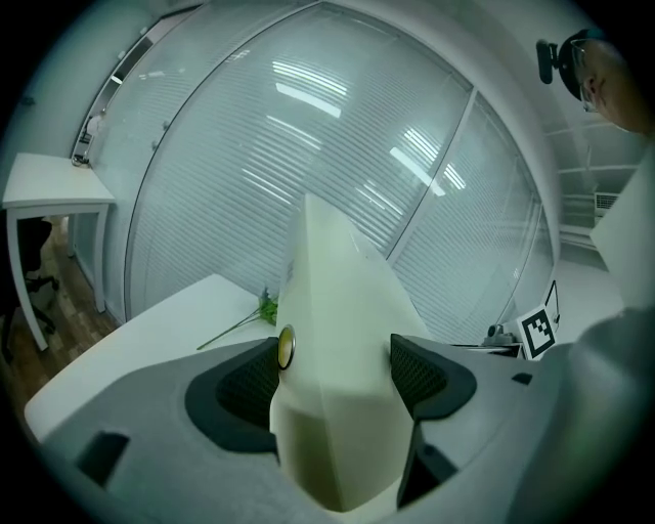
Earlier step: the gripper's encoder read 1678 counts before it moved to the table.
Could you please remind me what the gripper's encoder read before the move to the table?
The encoder read 1678 counts.
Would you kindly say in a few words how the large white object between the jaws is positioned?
Standing upright
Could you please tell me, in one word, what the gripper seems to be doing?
Grasping
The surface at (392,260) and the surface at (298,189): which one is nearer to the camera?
the surface at (298,189)
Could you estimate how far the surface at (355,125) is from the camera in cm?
46.1 cm
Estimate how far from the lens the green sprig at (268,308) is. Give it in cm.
41.5 cm
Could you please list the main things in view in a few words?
White object, green sprig, tables, person, glass partition, black-and-white marker
